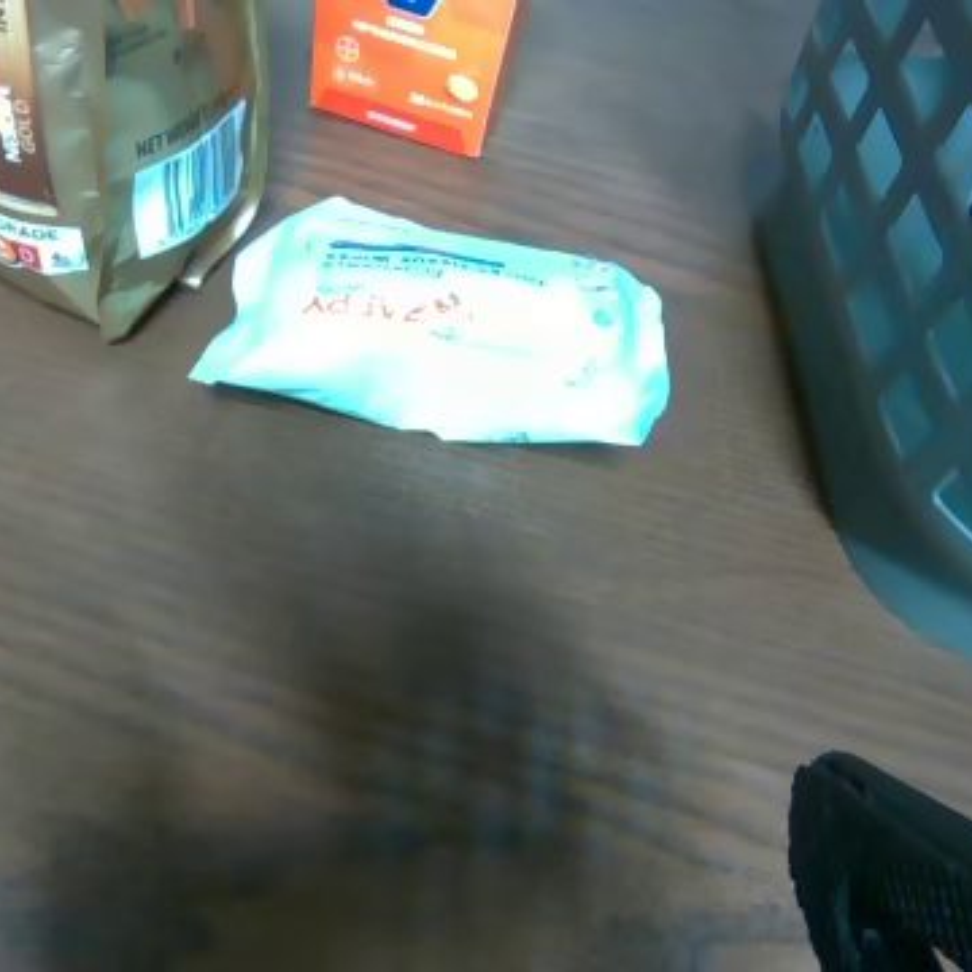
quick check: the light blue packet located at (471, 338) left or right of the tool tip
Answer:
right
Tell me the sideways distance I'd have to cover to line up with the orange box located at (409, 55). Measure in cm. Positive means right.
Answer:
1.5
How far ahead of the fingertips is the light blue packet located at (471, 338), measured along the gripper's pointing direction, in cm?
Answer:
15.7
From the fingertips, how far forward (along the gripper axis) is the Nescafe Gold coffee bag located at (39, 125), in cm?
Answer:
14.4
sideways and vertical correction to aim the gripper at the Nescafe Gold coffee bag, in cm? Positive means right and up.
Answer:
-7.4, 5.9
